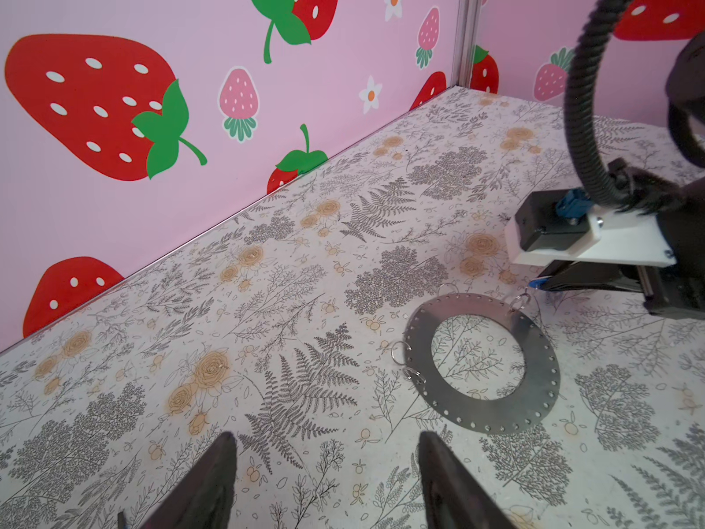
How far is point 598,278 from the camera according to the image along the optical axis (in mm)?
245

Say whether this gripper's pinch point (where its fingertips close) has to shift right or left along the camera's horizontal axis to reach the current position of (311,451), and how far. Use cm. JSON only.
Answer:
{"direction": "left", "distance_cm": 3.0}

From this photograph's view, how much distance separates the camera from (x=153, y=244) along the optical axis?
18.88 inches

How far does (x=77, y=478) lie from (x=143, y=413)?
7.5cm

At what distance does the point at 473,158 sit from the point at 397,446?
451 mm

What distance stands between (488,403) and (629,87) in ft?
1.991

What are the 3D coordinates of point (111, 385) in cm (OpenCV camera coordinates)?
(-29.0, 13.6, 32.6)

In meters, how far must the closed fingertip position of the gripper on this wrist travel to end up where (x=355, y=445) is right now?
0.196

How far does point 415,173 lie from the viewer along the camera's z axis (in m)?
0.524

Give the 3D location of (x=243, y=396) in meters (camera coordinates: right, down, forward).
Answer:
(-0.117, 0.132, 0.300)

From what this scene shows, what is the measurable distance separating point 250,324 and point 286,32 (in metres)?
0.430

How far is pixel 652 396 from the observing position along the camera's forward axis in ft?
0.871

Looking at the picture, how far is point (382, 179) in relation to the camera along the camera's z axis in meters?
0.525

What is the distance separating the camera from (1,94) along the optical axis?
0.306 m

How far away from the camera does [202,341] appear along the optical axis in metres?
0.351

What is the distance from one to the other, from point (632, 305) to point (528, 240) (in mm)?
210

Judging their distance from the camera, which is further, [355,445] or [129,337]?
[129,337]

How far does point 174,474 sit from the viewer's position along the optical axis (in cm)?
25.8

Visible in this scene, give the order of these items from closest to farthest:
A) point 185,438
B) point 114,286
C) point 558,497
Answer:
point 558,497 → point 185,438 → point 114,286

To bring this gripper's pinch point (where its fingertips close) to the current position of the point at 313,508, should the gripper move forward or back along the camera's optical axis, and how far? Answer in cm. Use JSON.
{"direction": "forward", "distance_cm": 14.3}

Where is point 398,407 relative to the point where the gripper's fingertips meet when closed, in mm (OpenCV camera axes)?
(51, 72, 187)

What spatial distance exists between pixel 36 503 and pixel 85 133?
0.397 m

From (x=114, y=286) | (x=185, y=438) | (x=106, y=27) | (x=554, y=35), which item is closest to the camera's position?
(x=185, y=438)

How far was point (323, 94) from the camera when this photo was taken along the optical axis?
22.16 inches

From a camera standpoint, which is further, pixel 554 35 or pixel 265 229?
pixel 554 35

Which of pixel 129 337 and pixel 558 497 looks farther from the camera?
pixel 129 337

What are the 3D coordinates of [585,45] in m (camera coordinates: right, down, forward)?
(0.088, -0.078, 0.124)
